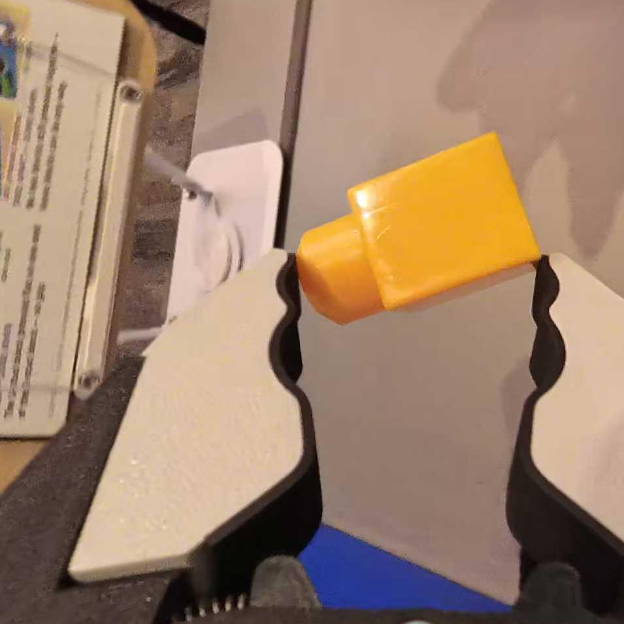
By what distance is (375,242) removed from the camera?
0.397ft

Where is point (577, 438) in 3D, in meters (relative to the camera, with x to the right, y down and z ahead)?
(0.039, 0.019, 0.071)

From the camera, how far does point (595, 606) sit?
6.4 centimetres

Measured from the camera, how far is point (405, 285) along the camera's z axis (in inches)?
4.69

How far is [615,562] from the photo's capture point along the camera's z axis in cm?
5.8

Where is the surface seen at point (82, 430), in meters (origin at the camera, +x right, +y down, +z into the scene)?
(-0.031, 0.017, 0.086)

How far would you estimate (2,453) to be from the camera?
38.8 centimetres

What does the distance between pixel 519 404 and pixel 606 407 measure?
0.768ft

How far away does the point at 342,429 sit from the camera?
402 millimetres

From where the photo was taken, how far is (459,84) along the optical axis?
13.32 inches

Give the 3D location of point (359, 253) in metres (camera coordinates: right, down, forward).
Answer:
(0.013, -0.014, 0.127)

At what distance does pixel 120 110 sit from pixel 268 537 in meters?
0.362

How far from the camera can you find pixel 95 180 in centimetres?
38.5

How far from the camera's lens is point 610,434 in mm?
71
